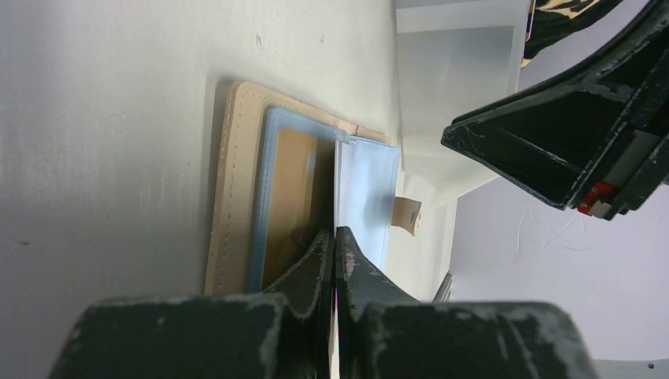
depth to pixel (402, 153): 28.1 cm
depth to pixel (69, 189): 6.6 cm
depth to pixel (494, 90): 22.4 cm
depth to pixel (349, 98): 17.9 cm
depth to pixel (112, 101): 7.2 cm
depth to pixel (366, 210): 19.6 cm
